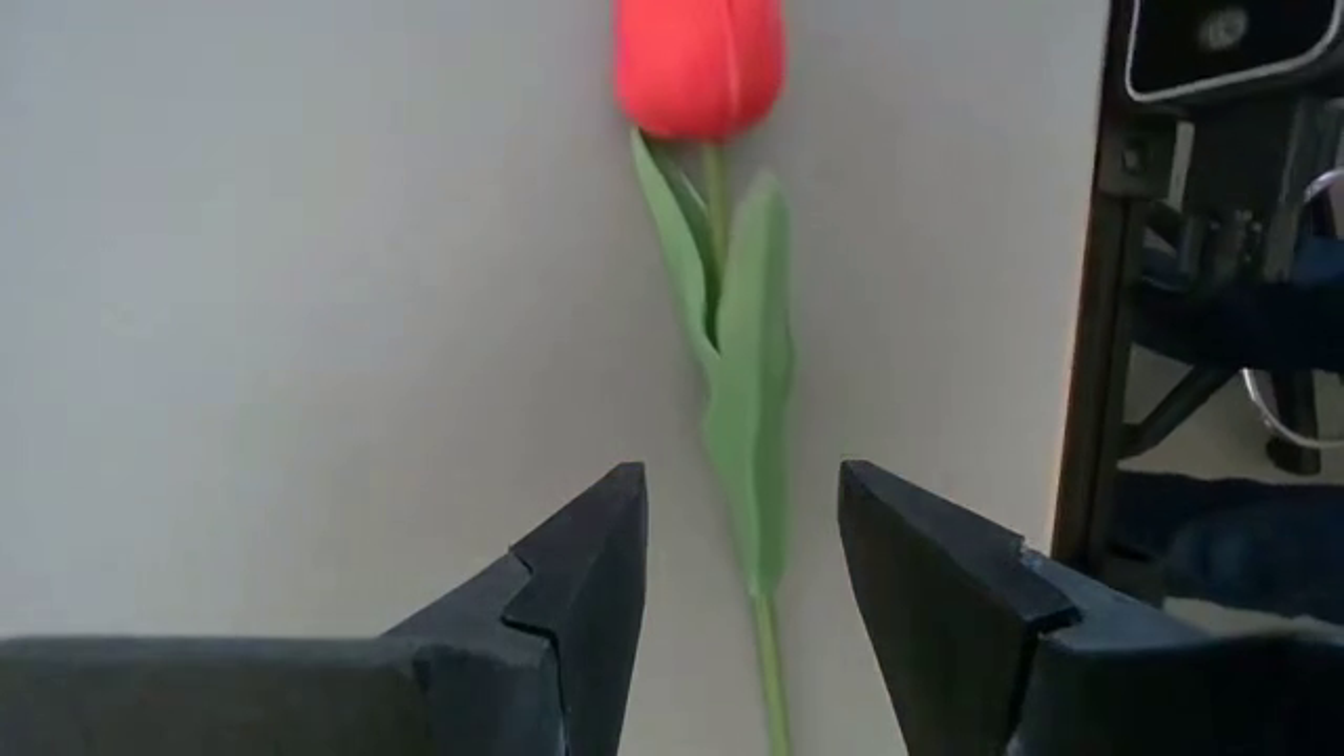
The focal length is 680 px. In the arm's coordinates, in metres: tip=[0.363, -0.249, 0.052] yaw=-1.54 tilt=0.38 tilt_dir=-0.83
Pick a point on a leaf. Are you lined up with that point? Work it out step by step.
Leaf: pixel (752, 370)
Where the gripper would land: (668, 452)
Gap right in the image ≈ 0.015 m
Gap up in the image ≈ 0.019 m
Image right, in the arm's axes = (cos(yaw), sin(yaw)) = (cos(-1.54), sin(-1.54)) = (0.031, -1.000)
Image up, in the arm's axes = (-sin(yaw), cos(yaw)) = (1.000, 0.031)
Move = gap right × image right + gap up × image up = 0.015 × (0.031, -1.000) + 0.019 × (1.000, 0.031) = (0.019, -0.014) m
New position = tip + move = (0.363, -0.249) + (0.019, -0.014) = (0.382, -0.263) m
Distance to move = √(0.019² + (-0.014)²) = 0.024 m
Lined up (within 0.02 m)? 0.024 ≥ 0.02, so no
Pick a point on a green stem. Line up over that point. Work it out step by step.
Green stem: pixel (763, 601)
Where the gripper would land: (668, 452)
Gap right in the image ≈ 0.022 m
Gap up in the image ≈ -0.037 m
Image right, in the arm's axes = (cos(yaw), sin(yaw)) = (cos(-1.54), sin(-1.54)) = (0.031, -1.000)
Image up, in the arm's axes = (-sin(yaw), cos(yaw)) = (1.000, 0.031)
Move = gap right × image right + gap up × image up = 0.022 × (0.031, -1.000) + (-0.037) × (1.000, 0.031) = (-0.036, -0.023) m
New position = tip + move = (0.363, -0.249) + (-0.036, -0.023) = (0.327, -0.272) m
Distance to move = √((-0.036)² + (-0.023)²) = 0.043 m
Already lined up (within 0.02 m)? 0.043 ≥ 0.02, so no
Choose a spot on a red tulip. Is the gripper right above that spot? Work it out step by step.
Red tulip: pixel (698, 45)
Where the gripper would land: (668, 452)
Gap right in the image ≈ -0.002 m
Gap up in the image ≈ 0.076 m
Image right, in the arm's axes = (cos(yaw), sin(yaw)) = (cos(-1.54), sin(-1.54)) = (0.031, -1.000)
Image up, in the arm's axes = (-sin(yaw), cos(yaw)) = (1.000, 0.031)
Move = gap right × image right + gap up × image up = -0.002 × (0.031, -1.000) + 0.076 × (1.000, 0.031) = (0.076, 0.004) m
New position = tip + move = (0.363, -0.249) + (0.076, 0.004) = (0.439, -0.245) m
Distance to move = √(0.076² + 0.004²) = 0.076 m
Lined up (within 0.02 m)? 0.076 ≥ 0.02, so no
